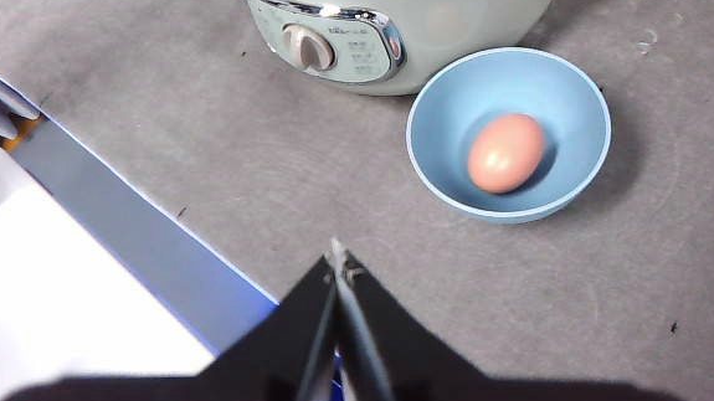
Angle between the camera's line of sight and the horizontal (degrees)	63
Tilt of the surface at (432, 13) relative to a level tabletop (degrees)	85
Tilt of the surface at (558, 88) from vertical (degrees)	22
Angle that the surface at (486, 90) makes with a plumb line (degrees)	28
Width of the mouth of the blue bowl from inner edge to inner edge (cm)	11
